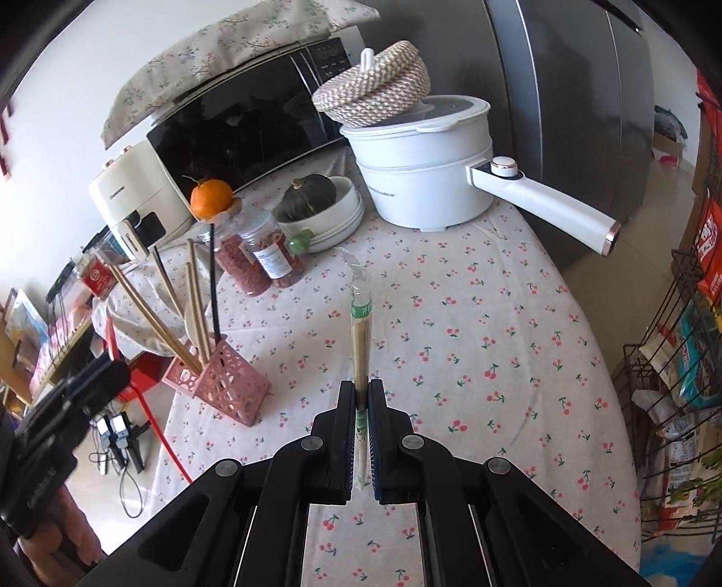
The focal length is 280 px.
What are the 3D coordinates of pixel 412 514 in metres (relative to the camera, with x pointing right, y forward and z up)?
(0.043, 0.195, -0.171)

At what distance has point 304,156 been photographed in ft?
1.84

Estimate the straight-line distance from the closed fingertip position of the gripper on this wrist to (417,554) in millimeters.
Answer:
174

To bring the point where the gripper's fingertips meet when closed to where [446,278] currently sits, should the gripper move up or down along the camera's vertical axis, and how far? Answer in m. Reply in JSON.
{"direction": "up", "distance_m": 0.088}

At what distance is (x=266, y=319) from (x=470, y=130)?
1.306 feet

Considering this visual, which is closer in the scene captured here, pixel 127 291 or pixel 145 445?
pixel 127 291

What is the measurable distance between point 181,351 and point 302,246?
0.22 meters

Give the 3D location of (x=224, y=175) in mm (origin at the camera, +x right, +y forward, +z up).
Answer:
(-293, 482, 302)

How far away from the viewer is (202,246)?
0.57 m

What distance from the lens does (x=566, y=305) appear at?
0.873 ft

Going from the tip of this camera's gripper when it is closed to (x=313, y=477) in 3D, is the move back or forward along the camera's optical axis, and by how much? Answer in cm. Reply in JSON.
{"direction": "back", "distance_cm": 6.4}

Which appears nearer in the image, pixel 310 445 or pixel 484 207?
pixel 310 445

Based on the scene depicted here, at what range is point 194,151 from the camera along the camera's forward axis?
0.41 m

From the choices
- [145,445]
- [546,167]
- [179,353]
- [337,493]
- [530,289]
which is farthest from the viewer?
[145,445]

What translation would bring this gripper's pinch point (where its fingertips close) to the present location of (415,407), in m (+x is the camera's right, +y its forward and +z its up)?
(0.050, 0.132, -0.052)

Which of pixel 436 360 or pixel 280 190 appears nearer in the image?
pixel 436 360

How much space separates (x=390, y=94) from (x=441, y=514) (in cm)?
38.4

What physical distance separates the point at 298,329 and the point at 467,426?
0.817ft

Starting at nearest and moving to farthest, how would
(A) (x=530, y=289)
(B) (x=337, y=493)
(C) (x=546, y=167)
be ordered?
(B) (x=337, y=493), (A) (x=530, y=289), (C) (x=546, y=167)

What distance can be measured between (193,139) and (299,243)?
353 millimetres

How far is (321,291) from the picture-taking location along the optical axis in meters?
0.41

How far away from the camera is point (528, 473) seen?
18.1cm

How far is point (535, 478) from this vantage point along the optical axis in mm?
175

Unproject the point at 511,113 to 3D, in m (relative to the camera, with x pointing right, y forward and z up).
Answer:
(0.263, 0.342, 0.363)

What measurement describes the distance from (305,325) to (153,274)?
499 millimetres

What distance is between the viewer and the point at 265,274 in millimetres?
446

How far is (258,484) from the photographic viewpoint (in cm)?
6.2
